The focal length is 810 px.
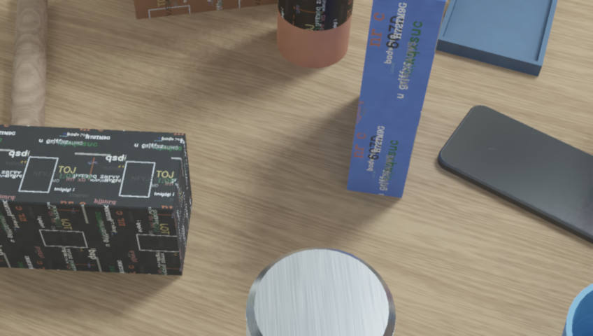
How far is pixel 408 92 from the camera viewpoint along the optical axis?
19.69 inches

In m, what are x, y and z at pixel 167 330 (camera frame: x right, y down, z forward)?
(-0.081, 0.102, 0.508)

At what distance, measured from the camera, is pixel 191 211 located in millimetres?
567

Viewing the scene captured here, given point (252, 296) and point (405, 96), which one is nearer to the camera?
point (252, 296)

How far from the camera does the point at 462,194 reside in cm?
58.6

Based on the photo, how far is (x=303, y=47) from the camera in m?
0.646

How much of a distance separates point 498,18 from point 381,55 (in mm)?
265

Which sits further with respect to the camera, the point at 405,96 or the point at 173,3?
the point at 173,3

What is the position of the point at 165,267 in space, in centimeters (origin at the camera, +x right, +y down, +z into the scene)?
(-8.5, 6.4, 52.6)

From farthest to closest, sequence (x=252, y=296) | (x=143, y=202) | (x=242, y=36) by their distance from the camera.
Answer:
(x=242, y=36)
(x=143, y=202)
(x=252, y=296)

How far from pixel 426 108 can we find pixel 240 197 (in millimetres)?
169

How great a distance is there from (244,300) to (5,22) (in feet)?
1.103

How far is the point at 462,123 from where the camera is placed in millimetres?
618

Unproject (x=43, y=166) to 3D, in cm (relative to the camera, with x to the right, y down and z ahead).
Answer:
(-15.4, -0.1, 49.3)

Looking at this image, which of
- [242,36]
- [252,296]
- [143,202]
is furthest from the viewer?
[242,36]

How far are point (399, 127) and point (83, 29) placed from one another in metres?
0.304

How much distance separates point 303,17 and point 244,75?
0.069m

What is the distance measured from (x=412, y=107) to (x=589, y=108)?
21.0 cm

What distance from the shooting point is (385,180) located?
1.864 feet

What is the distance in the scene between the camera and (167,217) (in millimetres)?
483

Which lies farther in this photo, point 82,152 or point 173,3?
point 173,3

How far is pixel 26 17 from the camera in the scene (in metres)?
0.650

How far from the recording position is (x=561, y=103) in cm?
64.8
